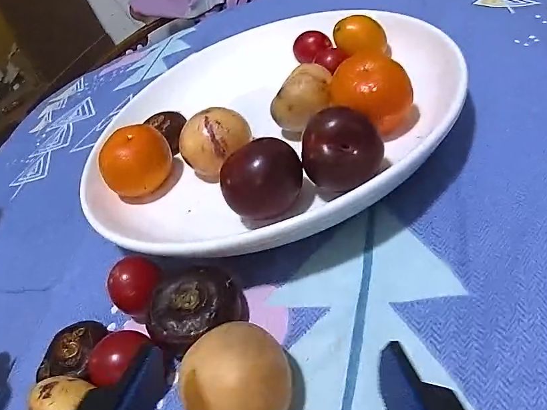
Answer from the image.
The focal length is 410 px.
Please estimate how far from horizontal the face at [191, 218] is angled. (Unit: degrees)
6
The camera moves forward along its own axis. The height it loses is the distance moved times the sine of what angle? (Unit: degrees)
40
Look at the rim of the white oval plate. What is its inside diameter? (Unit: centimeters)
24.8
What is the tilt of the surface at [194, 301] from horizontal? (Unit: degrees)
6
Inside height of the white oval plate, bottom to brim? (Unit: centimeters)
3.1
